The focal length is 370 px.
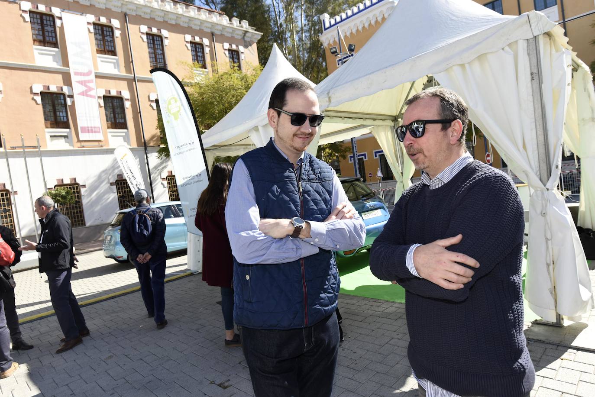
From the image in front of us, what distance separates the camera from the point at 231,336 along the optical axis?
4.09 metres

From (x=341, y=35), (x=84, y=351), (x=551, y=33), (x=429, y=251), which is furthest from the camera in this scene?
(x=341, y=35)

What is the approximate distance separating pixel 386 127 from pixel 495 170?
7265mm

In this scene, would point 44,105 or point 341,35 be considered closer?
point 44,105

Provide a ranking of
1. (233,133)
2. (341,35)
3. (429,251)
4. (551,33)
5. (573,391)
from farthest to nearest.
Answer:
(341,35), (233,133), (551,33), (573,391), (429,251)

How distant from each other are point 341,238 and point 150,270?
4.23 m

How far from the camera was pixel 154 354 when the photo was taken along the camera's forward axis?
4.15m

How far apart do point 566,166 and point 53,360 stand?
685 inches

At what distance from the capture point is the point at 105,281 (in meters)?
8.59

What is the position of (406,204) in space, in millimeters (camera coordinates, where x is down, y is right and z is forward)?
(28, 504, 1720)

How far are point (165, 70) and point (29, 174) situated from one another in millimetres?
13549

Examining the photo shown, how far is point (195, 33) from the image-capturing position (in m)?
21.3

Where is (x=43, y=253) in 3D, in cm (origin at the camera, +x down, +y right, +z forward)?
(65, -301, 440)

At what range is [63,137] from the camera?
16844 millimetres

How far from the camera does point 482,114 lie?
3689 millimetres

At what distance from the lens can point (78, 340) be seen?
4.66 meters

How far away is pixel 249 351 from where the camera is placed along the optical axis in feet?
5.90

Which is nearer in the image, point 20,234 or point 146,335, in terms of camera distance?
point 146,335

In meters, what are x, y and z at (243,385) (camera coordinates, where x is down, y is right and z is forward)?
(1.63, -0.47, 3.25)

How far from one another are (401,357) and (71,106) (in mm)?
18690

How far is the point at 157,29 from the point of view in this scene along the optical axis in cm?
1986

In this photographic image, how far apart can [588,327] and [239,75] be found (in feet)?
55.0
